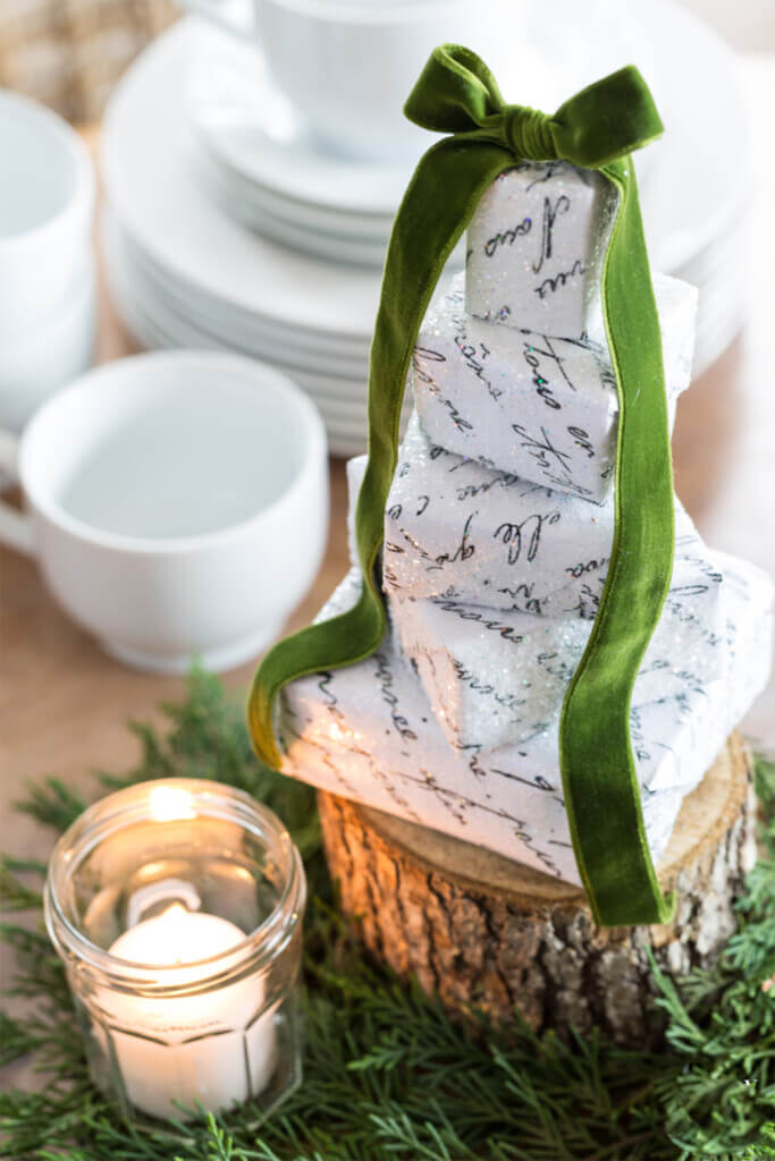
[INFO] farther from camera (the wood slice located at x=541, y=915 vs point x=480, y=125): The wood slice located at x=541, y=915
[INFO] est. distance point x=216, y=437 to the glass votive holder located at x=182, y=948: 24.2 centimetres
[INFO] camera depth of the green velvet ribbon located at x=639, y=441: 53.5 centimetres
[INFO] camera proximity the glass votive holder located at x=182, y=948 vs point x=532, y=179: Point x=532, y=179
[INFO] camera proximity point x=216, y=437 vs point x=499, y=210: Point x=499, y=210
